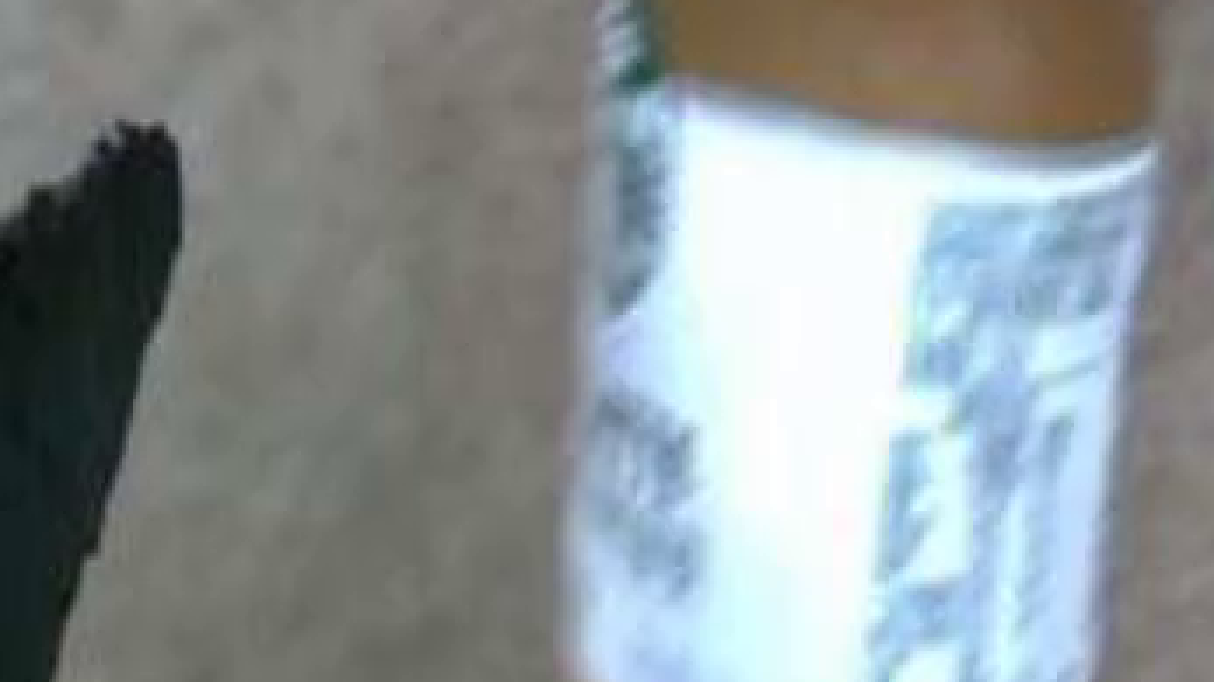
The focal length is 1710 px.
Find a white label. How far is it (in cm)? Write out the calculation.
Position in the image: (855, 347)
Endpoints: (582, 398), (1106, 461)
Span in pixels = sqrt((1106 - 582)^2 + (461 - 398)^2) = 528 px
Physical span: about 4.7 cm
Depth = focal length * physical span / span in pixels = 1710 * 4.7 / 528 = 15.2 cm
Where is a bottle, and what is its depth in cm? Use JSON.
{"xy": [865, 243], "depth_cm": 13.8}
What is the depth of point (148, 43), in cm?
21.0
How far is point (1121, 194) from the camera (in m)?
0.146
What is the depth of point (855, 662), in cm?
14.5
